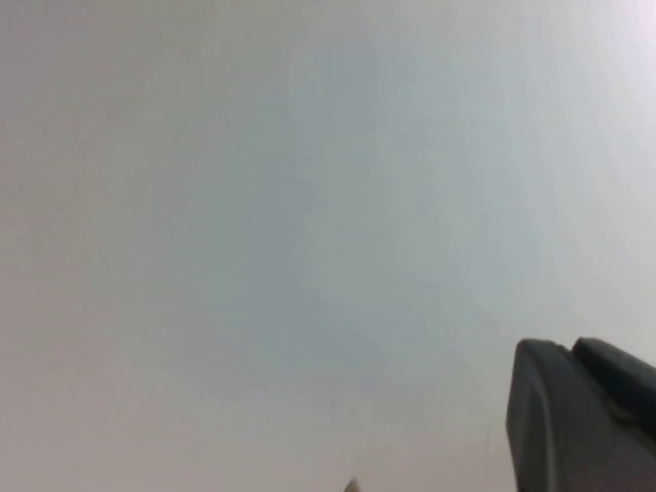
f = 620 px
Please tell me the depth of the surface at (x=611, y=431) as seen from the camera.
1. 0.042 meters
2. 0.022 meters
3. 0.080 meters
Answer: 3
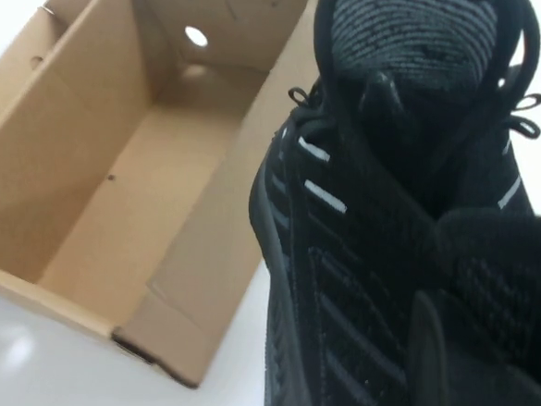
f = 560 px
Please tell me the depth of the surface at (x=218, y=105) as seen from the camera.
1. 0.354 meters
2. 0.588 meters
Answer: 2
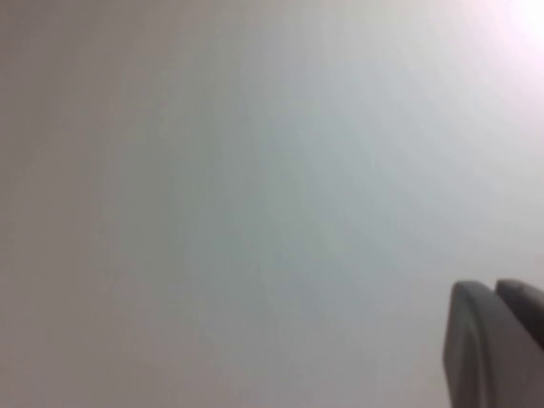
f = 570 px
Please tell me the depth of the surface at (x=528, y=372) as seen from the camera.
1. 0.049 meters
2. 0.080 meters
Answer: 2
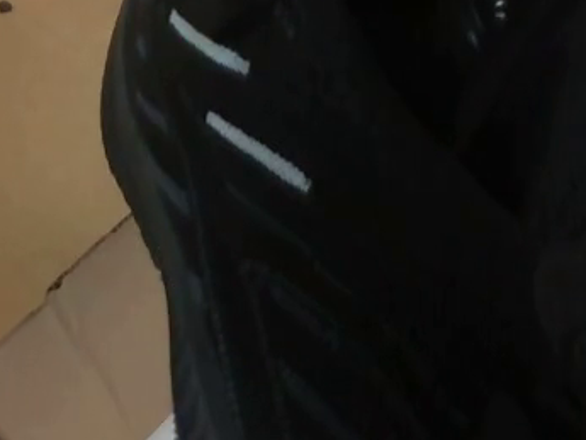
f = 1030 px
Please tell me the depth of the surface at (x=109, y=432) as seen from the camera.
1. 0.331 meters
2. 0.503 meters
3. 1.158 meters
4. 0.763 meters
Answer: 1
